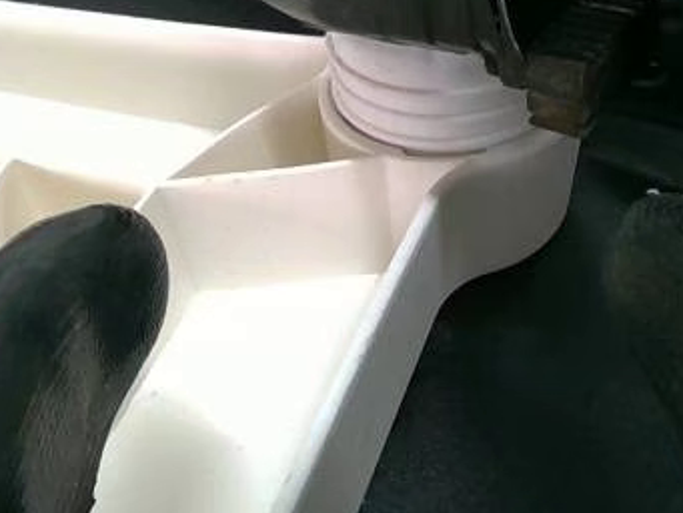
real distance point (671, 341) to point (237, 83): 4.4 in.
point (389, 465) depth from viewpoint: 5.9 in.
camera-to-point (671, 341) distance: 3.3 in.
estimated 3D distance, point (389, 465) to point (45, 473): 3.5 in.
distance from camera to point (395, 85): 5.0 in.
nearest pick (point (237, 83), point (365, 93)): Point (365, 93).
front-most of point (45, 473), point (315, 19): Point (45, 473).
